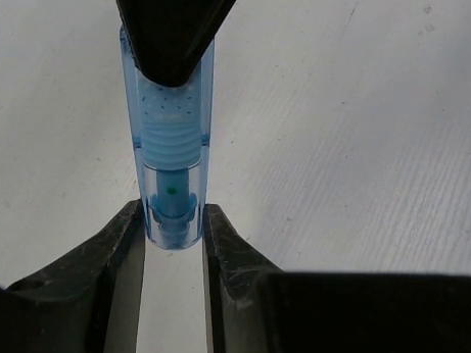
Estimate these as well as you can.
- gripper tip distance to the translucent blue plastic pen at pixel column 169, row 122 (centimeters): 3.9
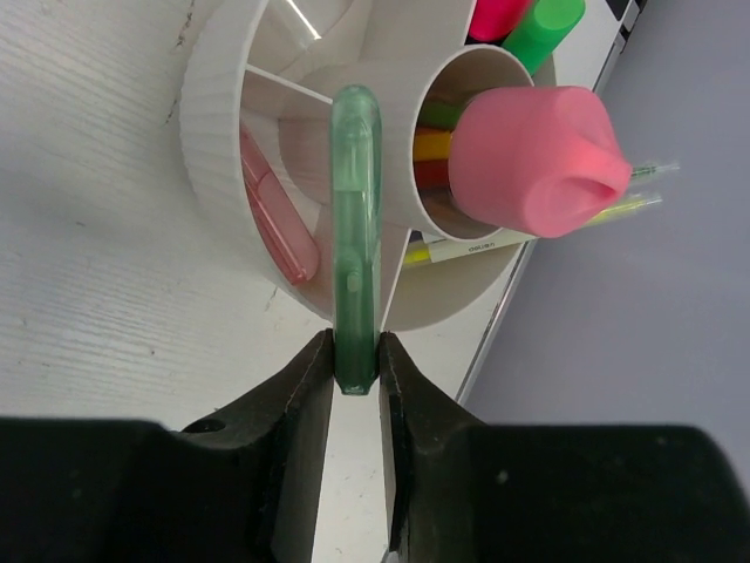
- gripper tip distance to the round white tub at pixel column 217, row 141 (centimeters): 7.6
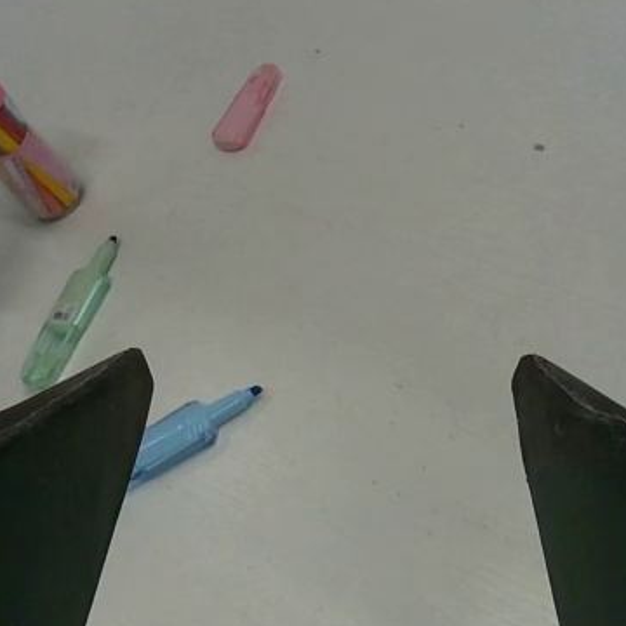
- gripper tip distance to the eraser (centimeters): 39.3
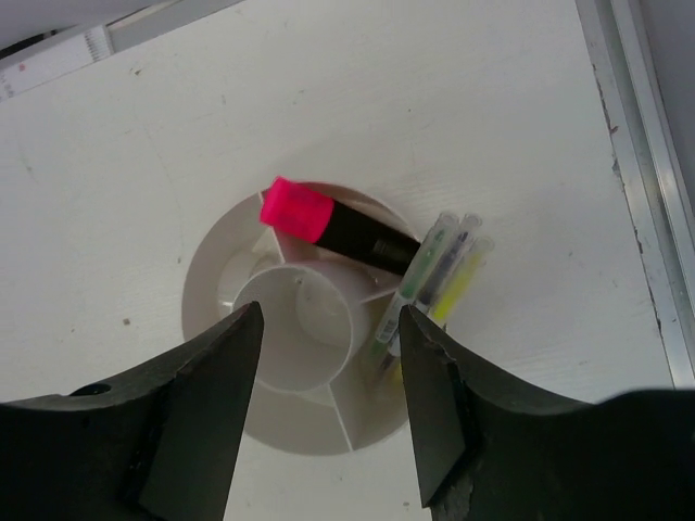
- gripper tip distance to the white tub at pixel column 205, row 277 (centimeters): 12.5
